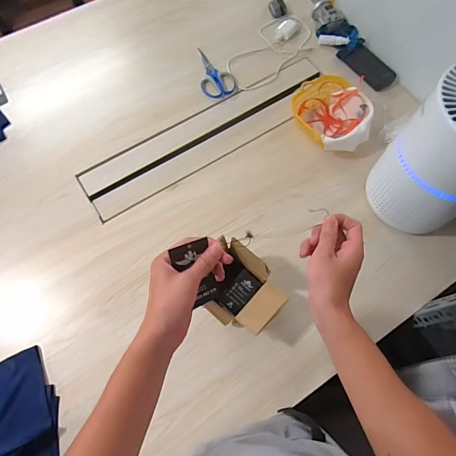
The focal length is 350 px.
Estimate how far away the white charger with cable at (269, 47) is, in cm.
98.2
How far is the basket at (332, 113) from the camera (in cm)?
85.0
